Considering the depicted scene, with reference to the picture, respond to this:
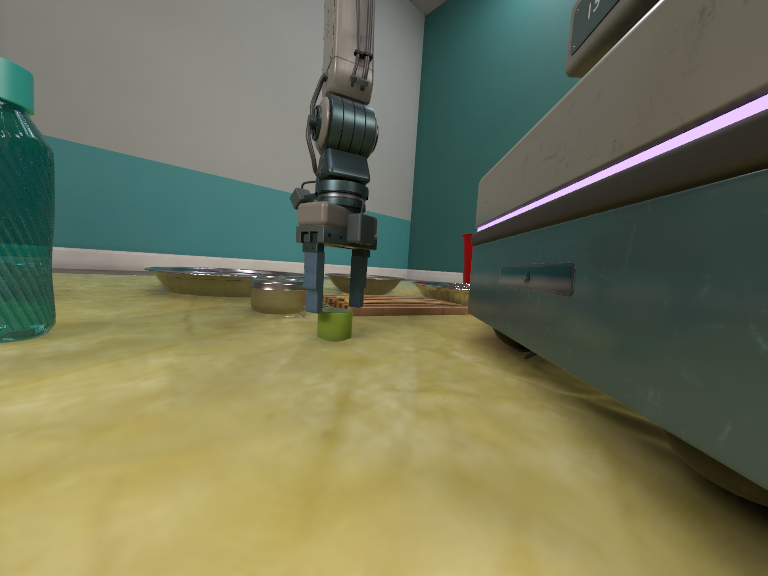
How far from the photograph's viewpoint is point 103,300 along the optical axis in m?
0.566

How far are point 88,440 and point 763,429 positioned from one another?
0.944ft

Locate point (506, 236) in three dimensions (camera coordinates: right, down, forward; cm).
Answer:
(13.8, -5.8, 33.4)

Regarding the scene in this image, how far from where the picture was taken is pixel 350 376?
268 mm

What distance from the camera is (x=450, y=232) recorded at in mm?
2710

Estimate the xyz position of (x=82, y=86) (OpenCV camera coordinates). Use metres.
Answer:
(-1.429, -0.955, 1.403)

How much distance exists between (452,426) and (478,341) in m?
0.263

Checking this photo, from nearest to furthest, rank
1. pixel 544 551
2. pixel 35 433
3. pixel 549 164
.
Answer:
1. pixel 544 551
2. pixel 35 433
3. pixel 549 164

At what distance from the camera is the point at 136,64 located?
1.524 meters

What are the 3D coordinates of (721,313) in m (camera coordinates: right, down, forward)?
(0.128, 0.010, 0.112)

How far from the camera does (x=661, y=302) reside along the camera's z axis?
0.451 feet

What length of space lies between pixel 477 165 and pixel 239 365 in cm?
266.7

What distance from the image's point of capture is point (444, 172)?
2.757 meters

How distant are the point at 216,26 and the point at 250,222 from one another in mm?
1133

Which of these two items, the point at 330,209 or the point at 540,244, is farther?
the point at 330,209

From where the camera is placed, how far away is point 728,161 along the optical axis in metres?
0.111

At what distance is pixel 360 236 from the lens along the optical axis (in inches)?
14.18

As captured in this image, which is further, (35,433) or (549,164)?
(549,164)

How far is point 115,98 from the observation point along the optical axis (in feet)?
4.865

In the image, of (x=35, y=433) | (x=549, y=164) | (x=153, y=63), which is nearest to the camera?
(x=35, y=433)

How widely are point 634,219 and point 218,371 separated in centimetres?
31.5

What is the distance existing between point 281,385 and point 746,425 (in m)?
0.248

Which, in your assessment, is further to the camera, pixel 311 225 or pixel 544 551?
pixel 311 225
